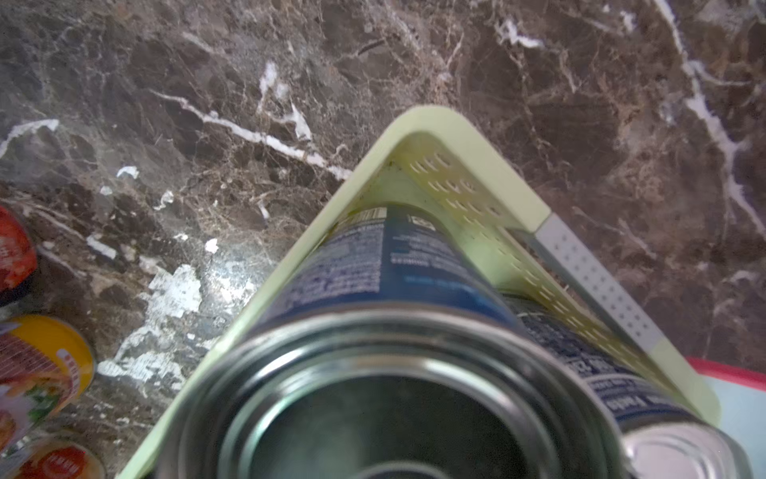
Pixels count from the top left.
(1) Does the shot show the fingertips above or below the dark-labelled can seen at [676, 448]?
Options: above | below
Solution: above
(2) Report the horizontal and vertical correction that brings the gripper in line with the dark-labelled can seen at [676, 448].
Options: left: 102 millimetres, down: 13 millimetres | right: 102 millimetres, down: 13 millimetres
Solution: right: 102 millimetres, down: 13 millimetres
